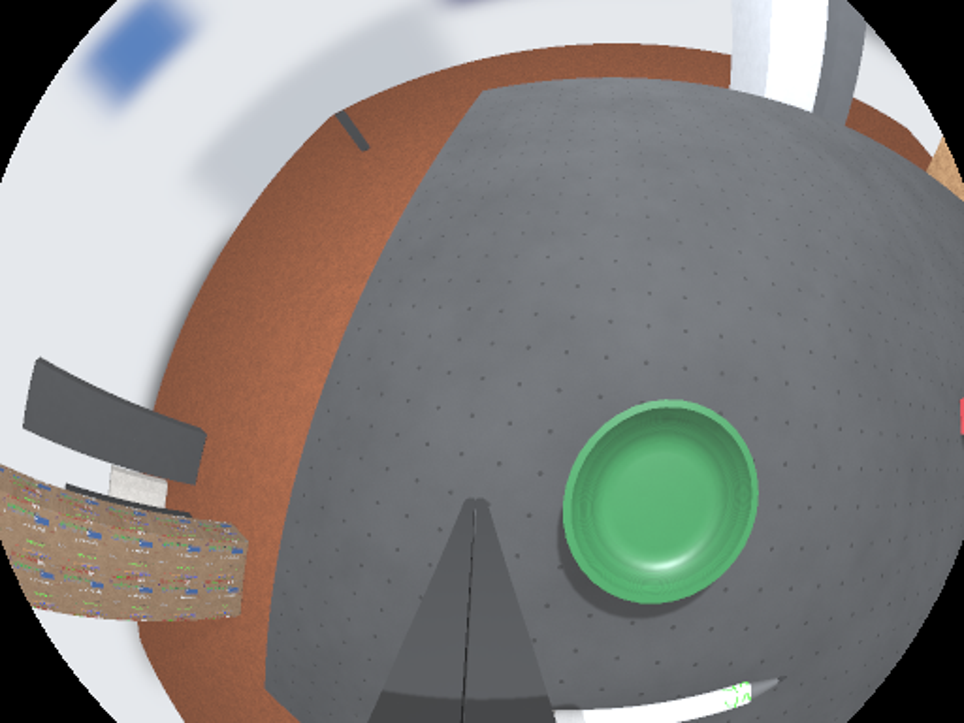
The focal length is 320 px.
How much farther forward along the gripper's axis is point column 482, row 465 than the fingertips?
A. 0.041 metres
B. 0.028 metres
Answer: B
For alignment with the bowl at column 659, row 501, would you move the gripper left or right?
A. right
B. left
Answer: A
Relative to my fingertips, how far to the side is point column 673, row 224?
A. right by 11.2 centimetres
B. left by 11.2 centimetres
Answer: A
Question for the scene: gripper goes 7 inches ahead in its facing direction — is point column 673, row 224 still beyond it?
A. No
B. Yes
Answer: A
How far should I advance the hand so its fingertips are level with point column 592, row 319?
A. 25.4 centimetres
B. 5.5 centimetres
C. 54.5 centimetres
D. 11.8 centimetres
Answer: B
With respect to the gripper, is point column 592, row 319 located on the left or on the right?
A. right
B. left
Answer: A
